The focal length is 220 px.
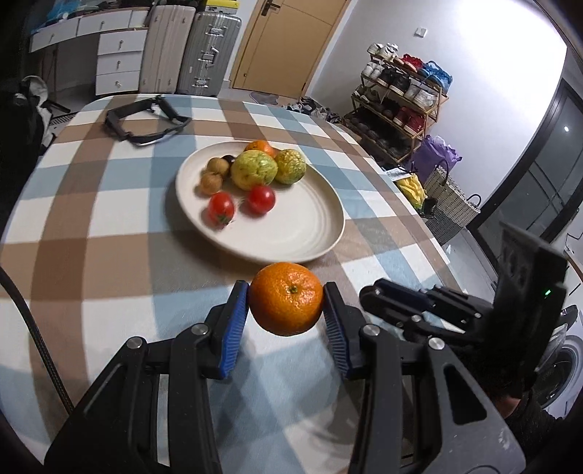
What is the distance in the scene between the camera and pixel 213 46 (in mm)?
1123

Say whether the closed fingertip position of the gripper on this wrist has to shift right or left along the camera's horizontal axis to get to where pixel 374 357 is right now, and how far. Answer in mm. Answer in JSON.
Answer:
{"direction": "right", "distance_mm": 30}

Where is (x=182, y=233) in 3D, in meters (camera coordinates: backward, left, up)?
(-0.200, 0.099, -0.005)

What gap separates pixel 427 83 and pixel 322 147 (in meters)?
1.34

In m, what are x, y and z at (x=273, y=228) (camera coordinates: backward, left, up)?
(-0.244, 0.013, 0.000)

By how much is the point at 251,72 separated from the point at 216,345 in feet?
8.13

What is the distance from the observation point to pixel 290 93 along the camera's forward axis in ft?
7.56

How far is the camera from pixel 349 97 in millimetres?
1936

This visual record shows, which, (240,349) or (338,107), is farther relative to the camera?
(338,107)

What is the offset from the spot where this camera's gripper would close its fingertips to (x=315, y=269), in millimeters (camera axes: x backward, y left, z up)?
(-101, -32, -9)

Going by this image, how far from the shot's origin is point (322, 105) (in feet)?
7.44

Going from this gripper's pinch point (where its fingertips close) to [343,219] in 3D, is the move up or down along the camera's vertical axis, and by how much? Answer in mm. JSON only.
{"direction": "up", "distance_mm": 45}

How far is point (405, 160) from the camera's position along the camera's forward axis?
141.4 cm

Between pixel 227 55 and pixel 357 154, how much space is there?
1.43m

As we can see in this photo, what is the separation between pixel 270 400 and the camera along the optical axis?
0.13 metres

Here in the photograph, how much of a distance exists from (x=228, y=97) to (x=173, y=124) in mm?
1757

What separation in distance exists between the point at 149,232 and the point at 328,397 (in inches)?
8.60

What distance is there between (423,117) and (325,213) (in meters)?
1.52

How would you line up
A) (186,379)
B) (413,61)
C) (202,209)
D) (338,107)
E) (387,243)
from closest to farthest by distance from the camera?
(186,379), (202,209), (387,243), (413,61), (338,107)

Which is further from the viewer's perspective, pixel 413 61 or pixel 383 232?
pixel 413 61

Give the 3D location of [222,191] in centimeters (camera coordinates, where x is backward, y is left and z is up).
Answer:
(-25.2, 7.3, 4.3)

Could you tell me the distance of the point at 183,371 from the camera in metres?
0.05

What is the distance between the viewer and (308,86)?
2301 mm

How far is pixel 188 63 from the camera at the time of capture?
116.1 cm

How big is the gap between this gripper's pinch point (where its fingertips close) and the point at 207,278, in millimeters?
84

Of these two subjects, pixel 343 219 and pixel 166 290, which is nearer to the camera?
pixel 166 290

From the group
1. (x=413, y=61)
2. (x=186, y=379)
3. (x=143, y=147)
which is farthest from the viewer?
(x=413, y=61)
